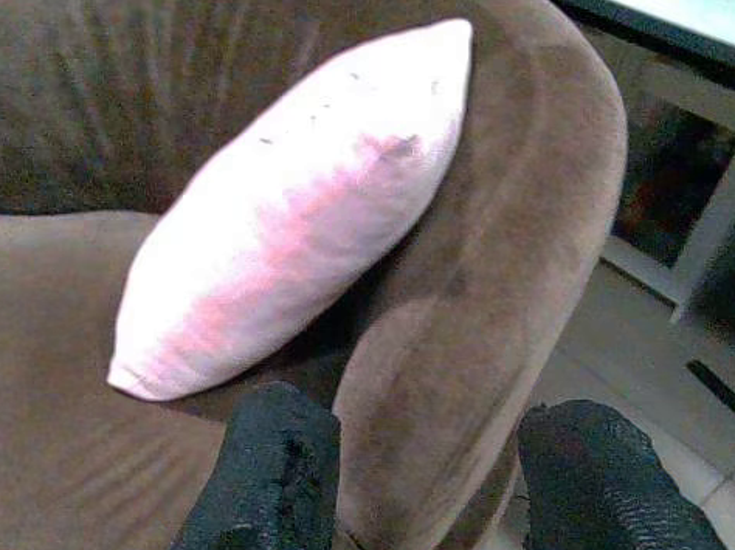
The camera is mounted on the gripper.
Quick question, how long is the pillow in cm? Roughly is fine. Best guess, 44 cm.
How far from the camera would you say the pillow is in cm? Roughly is fine. 42 cm, roughly.
